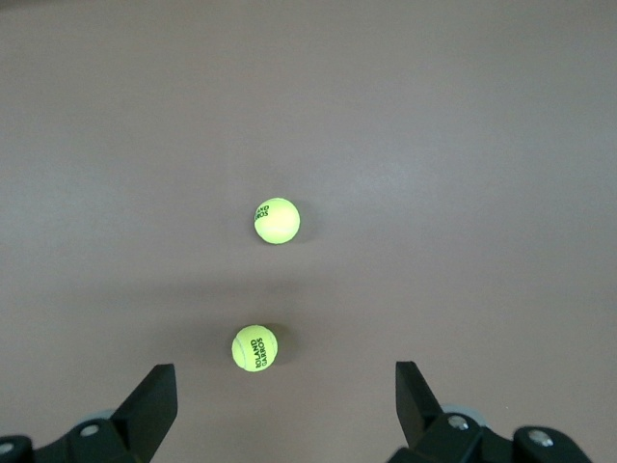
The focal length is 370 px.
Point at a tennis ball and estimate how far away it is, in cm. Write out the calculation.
Pixel: (277, 217)
Endpoints: (254, 220), (300, 220)
Span in pixels = 300 - 254 = 46 px
Actual span ≈ 6.5 cm
Depth = focal length * actual span / span in pixels = 370 * 6.5 / 46 = 52.3 cm
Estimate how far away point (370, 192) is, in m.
0.59
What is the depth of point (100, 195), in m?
0.60
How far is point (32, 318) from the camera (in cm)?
60.5
